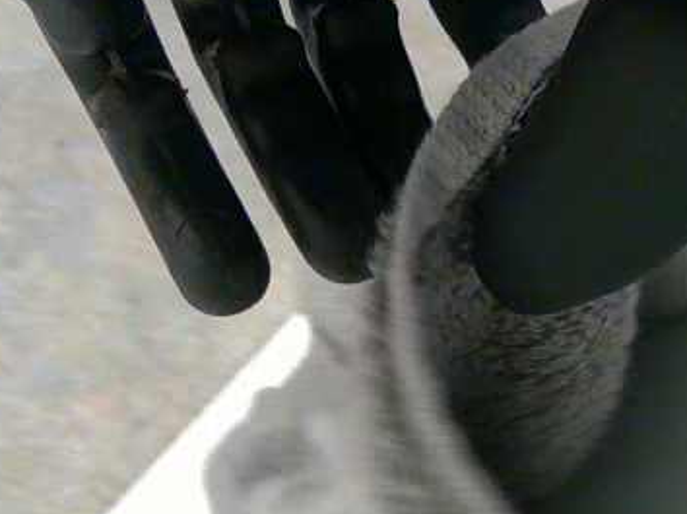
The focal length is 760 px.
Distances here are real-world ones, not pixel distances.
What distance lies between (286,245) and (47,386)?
20.6 cm

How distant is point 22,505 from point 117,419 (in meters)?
0.09

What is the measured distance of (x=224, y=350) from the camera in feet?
2.04

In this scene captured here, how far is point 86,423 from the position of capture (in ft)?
1.97

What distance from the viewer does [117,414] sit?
23.83 inches

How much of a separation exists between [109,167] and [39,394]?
17.7cm

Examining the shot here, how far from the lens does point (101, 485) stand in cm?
60.6

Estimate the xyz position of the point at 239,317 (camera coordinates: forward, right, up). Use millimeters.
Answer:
(622, -82, -49)

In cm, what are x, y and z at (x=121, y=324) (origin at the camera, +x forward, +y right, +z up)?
(60.1, -16.7, -5.2)

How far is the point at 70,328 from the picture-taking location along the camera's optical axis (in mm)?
593

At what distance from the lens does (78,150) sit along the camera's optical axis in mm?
586

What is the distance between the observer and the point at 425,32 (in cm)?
64.2

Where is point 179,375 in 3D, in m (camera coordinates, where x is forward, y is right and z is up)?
(0.614, -0.127, -0.093)

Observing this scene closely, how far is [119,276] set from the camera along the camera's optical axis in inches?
23.58

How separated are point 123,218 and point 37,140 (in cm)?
7.9

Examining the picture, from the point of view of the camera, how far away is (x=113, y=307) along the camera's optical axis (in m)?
0.60
